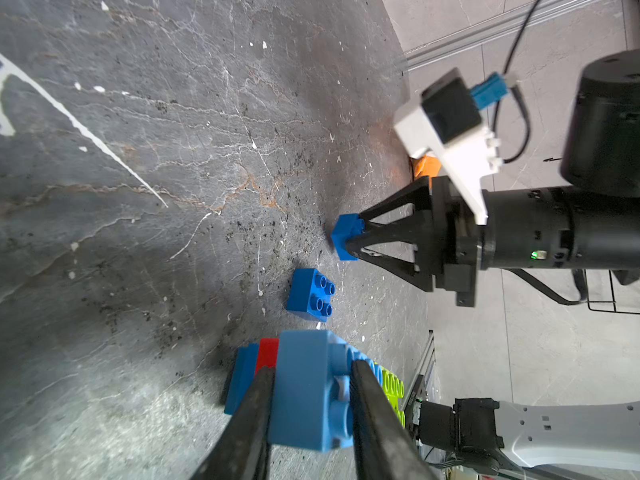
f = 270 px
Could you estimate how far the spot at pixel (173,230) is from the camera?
About 12.9 cm.
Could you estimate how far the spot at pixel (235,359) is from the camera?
About 16.0 cm.
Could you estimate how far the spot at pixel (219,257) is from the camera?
About 15.3 cm.
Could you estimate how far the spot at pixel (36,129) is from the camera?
About 8.8 cm.
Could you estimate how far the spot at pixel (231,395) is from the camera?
About 14.9 cm.
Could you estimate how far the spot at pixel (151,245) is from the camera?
About 12.0 cm.
